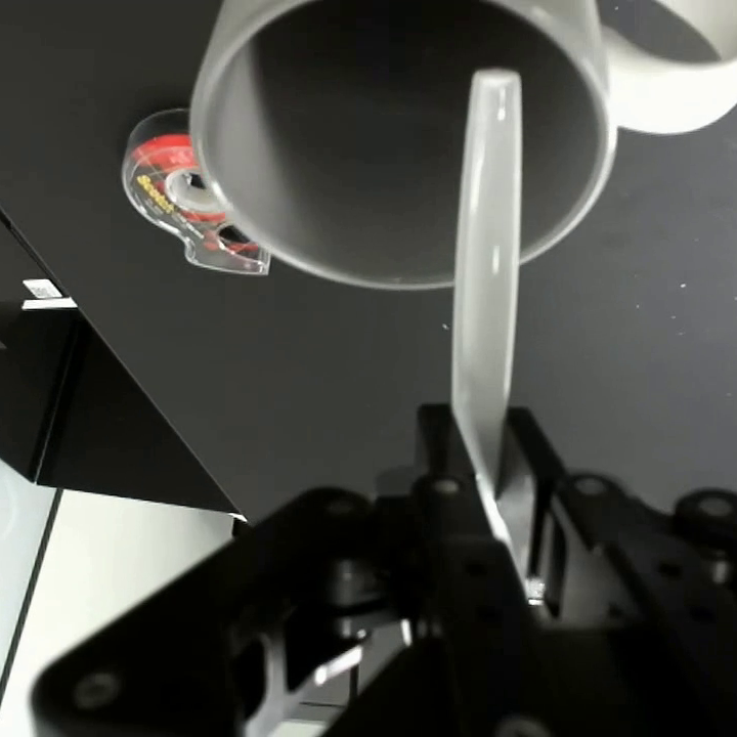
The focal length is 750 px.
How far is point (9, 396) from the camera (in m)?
1.045
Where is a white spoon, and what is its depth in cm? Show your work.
Pixel: (489, 256)
Edges: (454, 303), (517, 305)
Apparent size = √((517 − 454)² + (305 − 303)²) = 63 px
Actual size ≈ 1.3 cm
Depth = focal length × actual size / apparent size = 750 × 1.3 / 63 = 15.5 cm
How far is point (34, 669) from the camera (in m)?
1.149
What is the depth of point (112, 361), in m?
1.191
